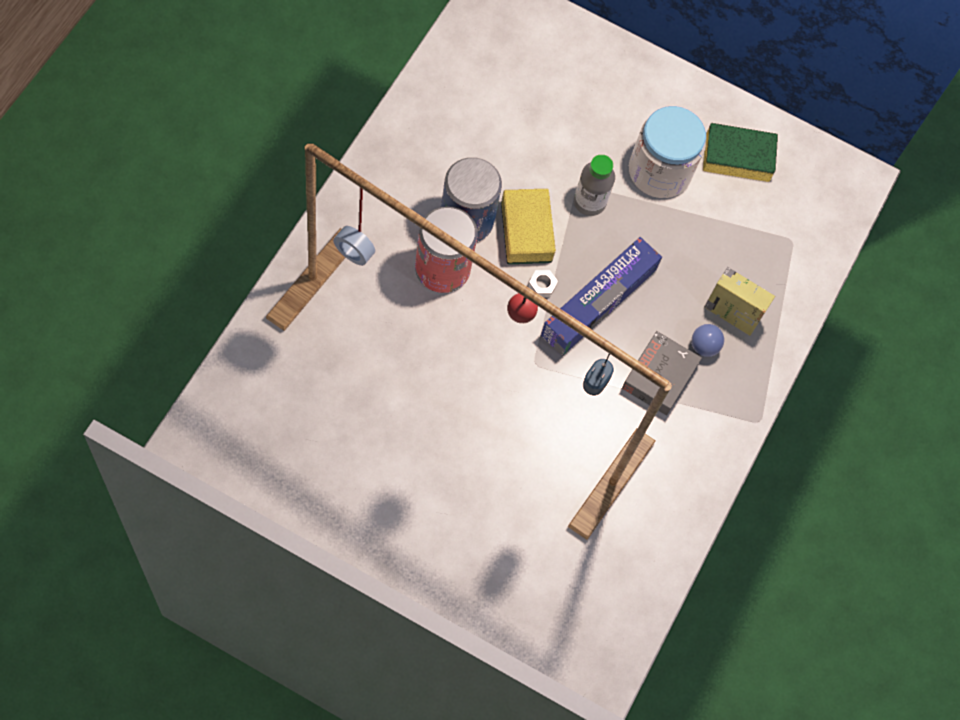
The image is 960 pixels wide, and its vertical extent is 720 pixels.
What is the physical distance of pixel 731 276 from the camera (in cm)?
201.1

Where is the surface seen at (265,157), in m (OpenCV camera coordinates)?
(-0.398, -0.376, 2.892)

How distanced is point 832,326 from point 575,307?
1.003m

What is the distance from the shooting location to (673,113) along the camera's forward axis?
6.766 feet

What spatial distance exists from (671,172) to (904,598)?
40.26 inches

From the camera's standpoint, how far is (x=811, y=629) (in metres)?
2.646

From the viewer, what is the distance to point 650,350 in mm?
2017

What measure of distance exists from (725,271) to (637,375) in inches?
6.97

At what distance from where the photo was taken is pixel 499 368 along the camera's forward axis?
2018mm

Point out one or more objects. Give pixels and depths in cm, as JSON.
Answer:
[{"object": "ball", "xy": [707, 340], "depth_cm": 201.4}, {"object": "can", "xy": [440, 258], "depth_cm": 195.4}]

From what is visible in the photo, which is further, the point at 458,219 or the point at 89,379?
the point at 89,379

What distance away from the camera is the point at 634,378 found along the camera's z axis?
200.0 cm

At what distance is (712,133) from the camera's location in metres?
2.145

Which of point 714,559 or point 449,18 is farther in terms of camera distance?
point 714,559

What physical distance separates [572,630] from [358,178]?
2.009 feet

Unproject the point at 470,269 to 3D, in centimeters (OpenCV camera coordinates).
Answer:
(-1.2, -11.8, 203.4)

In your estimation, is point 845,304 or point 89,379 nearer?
point 89,379

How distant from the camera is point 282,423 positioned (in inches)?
77.27
